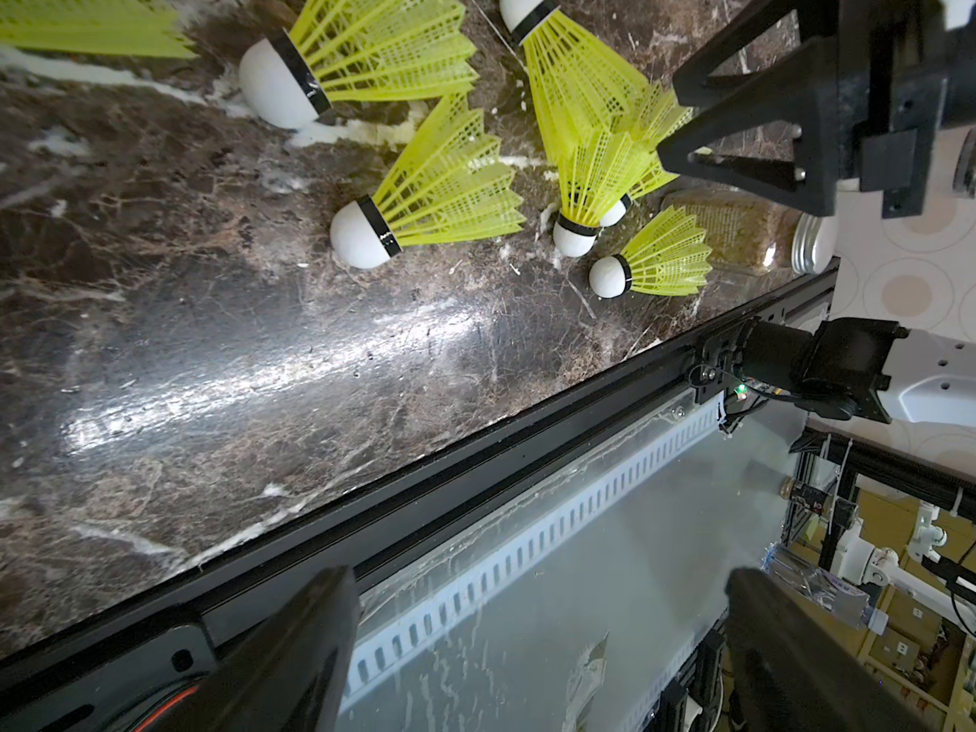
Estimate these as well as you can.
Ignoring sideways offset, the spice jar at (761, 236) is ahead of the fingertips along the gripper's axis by 9.2 inches.
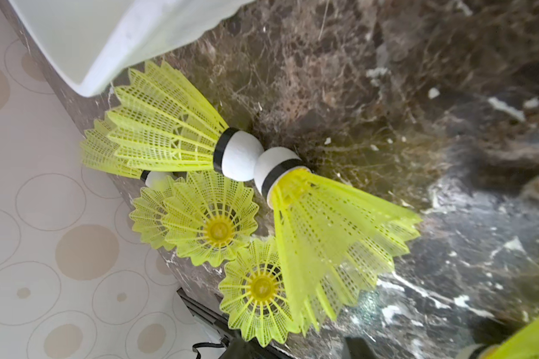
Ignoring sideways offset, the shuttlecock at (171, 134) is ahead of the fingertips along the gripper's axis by 3.5 inches.
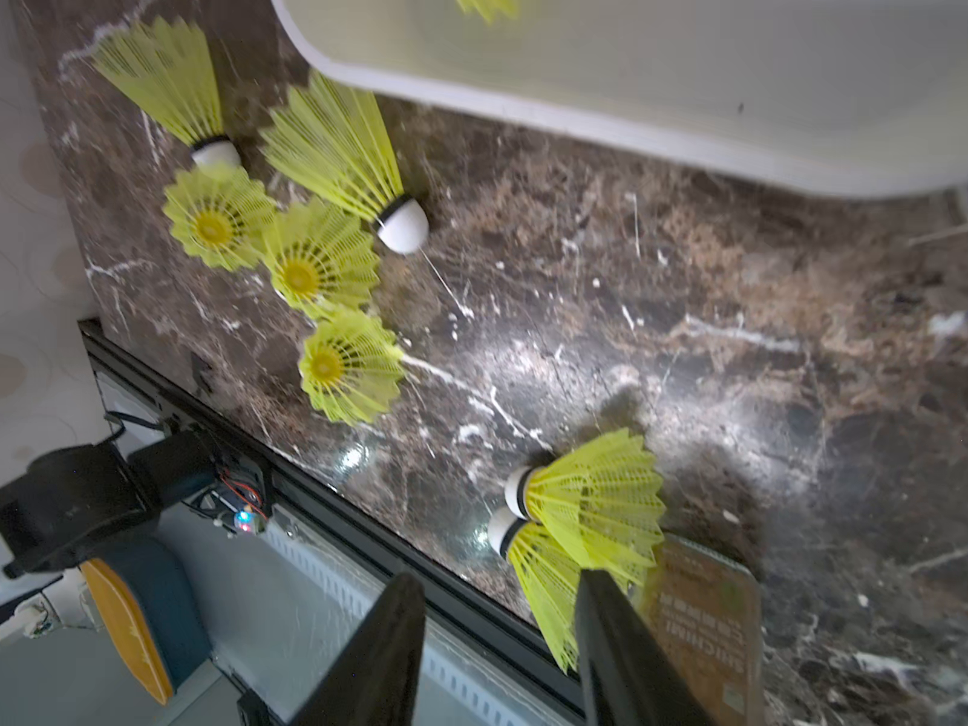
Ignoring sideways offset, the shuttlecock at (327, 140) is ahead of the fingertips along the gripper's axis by 5.7 inches.
